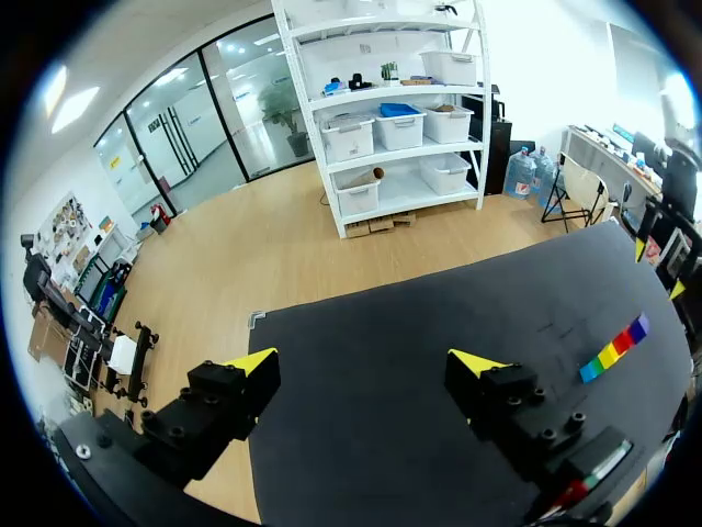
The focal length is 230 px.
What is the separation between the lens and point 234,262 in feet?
5.479

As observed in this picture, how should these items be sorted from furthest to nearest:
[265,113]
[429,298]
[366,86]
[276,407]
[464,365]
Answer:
[265,113]
[366,86]
[429,298]
[276,407]
[464,365]

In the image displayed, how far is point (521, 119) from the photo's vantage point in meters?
1.445

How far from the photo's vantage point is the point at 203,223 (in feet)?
7.272

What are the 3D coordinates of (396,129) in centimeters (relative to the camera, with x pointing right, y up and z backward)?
(20.3, 80.1, -114.5)

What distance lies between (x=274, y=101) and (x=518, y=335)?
2.919 m

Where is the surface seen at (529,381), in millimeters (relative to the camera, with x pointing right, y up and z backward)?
(62, -42, -61)

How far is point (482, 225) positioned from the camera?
1516 millimetres

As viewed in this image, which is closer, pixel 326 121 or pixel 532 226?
pixel 326 121

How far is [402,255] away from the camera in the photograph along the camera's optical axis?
4.803ft

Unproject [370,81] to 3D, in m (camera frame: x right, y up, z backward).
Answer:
(0.062, 1.290, -1.212)

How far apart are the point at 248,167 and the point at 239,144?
0.360m

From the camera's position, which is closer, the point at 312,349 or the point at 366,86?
the point at 312,349

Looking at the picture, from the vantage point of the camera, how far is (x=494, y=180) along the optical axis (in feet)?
5.328

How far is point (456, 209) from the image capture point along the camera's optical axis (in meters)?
1.676

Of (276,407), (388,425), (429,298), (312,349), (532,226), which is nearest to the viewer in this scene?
(388,425)

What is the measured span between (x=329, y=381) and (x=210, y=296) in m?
1.573

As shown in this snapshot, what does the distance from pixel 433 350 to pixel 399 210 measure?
1.354 metres

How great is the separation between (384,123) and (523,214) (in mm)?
1325

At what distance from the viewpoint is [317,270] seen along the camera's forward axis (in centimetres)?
148.8

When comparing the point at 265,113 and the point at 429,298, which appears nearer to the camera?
the point at 429,298

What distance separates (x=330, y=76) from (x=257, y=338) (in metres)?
1.631

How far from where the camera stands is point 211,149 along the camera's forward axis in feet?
7.376
